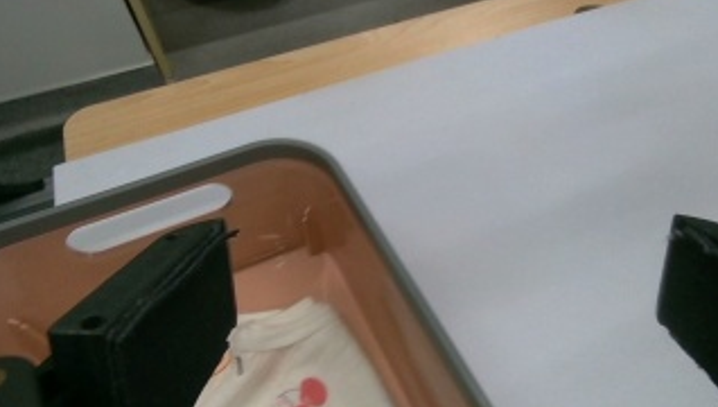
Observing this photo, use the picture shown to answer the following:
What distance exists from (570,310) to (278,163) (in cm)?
19.3

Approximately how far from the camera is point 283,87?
1.559 ft

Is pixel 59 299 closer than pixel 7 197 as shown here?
Yes

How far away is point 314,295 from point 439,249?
8.6 cm

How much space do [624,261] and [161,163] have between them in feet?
1.118

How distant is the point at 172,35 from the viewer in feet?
5.281

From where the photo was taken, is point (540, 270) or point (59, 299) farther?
point (540, 270)

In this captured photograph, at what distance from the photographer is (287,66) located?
0.494m

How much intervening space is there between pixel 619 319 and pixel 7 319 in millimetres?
335

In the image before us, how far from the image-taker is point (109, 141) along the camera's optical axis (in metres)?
0.439

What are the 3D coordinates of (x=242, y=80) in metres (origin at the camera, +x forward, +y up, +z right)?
(0.485, 0.119, -0.112)

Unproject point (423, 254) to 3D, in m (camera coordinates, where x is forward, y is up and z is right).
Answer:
(0.321, -0.034, 0.043)

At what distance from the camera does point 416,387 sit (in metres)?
0.249

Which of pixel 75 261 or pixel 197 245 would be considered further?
pixel 75 261

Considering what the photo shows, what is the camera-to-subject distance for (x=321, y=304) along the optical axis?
27.5cm

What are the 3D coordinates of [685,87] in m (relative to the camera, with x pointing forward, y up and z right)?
(0.414, 0.103, 0.290)

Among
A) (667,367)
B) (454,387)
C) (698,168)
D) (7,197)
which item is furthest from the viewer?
(7,197)

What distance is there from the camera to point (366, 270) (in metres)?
0.252

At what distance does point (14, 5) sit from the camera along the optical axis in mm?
1172

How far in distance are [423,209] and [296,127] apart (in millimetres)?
131

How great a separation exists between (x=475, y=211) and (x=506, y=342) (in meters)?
0.098

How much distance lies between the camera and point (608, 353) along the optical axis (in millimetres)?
270

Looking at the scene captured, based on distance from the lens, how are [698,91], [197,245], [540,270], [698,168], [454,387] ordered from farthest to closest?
[698,91], [698,168], [540,270], [454,387], [197,245]
